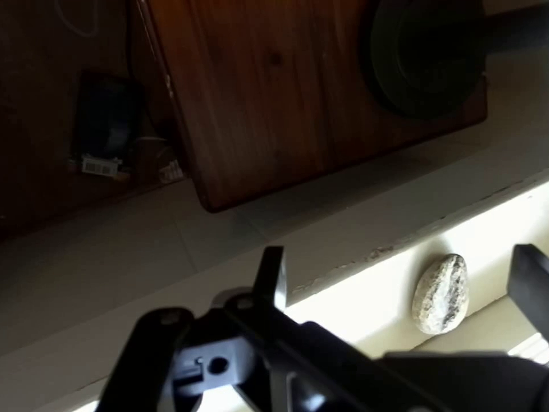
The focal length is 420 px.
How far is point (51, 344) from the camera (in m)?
0.336
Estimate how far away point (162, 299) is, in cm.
35.7
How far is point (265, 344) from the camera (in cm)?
9.5
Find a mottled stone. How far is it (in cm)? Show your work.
Position in the image: (440, 305)
Endpoints: (440, 259), (440, 333)
Span in pixels = 333 - 259 = 74 px
Physical span ~ 5.3 cm
Depth = focal length * physical span / span in pixels = 420 * 5.3 / 74 = 30.1 cm
